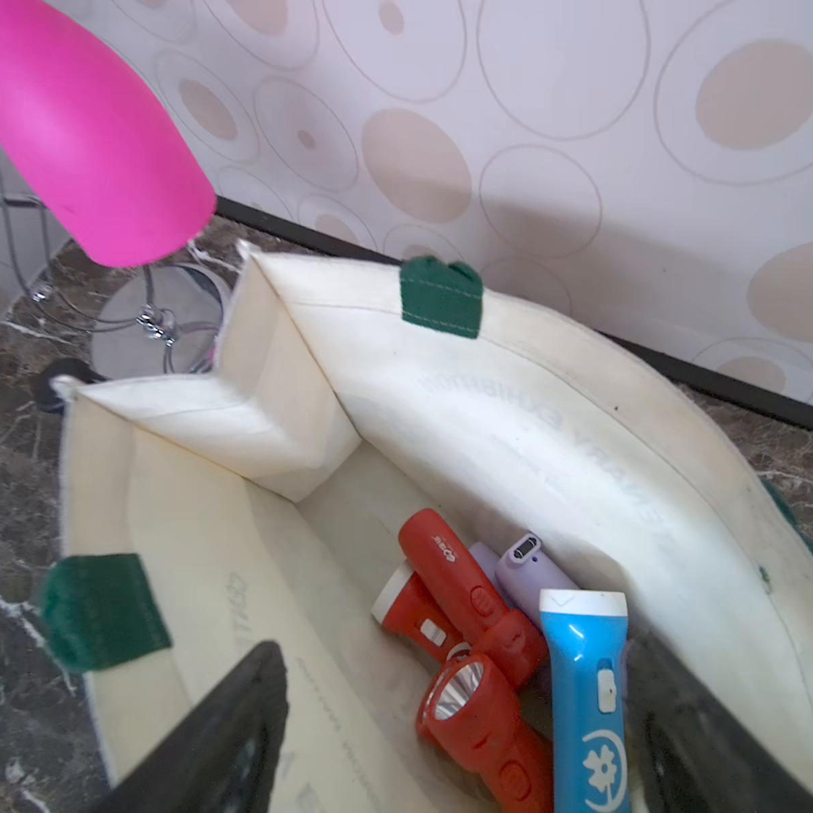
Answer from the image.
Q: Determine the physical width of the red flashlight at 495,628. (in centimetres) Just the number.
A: 3.4
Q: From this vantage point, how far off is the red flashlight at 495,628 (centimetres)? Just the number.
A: 28.1
